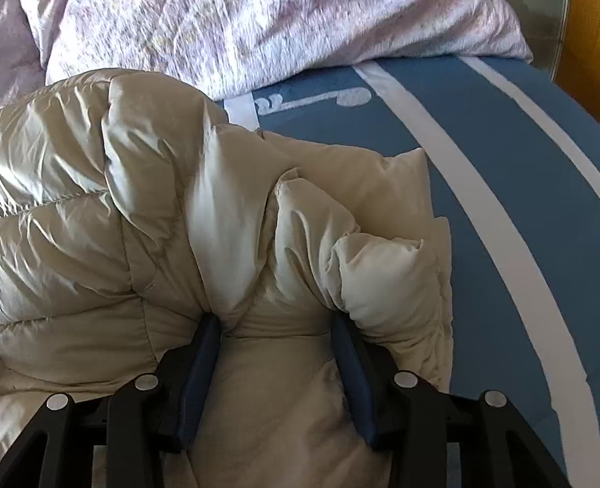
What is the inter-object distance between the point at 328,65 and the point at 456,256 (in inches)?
8.44

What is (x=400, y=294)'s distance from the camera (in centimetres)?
8.6

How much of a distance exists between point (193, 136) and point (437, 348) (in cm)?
10.7

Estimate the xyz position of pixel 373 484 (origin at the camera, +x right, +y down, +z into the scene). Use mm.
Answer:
(23, 69, 69)

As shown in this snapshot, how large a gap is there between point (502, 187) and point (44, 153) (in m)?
0.237

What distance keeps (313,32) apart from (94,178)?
0.235 metres

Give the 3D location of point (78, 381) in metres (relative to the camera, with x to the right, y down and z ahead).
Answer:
(-0.085, 0.054, 0.090)

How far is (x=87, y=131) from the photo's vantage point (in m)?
0.082

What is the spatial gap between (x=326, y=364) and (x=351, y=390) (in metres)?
0.021

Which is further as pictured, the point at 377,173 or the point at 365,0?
the point at 365,0

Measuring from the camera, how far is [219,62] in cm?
24.7

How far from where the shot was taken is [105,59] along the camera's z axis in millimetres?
225

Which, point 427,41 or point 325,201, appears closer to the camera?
point 325,201

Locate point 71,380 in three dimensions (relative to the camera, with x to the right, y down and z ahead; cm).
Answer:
(-8.8, 5.4, 8.9)

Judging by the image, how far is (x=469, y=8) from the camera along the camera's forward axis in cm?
22.4

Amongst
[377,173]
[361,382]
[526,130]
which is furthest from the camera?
[526,130]

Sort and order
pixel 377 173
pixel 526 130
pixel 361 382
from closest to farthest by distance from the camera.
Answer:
1. pixel 361 382
2. pixel 377 173
3. pixel 526 130

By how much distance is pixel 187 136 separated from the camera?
89 mm

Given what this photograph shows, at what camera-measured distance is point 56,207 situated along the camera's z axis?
8.4 centimetres

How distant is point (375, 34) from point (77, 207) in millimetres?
278

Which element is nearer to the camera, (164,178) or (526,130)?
(164,178)

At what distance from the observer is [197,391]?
78 millimetres

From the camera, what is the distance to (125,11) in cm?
19.2
